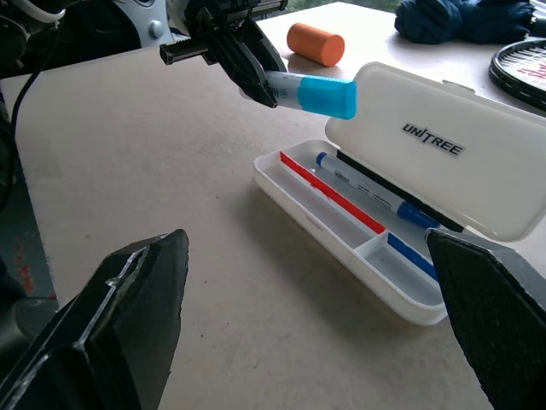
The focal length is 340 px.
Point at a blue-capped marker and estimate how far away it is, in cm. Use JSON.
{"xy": [325, 96], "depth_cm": 24.8}
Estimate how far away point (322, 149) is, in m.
0.334
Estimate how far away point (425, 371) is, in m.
0.184
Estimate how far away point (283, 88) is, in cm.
26.9
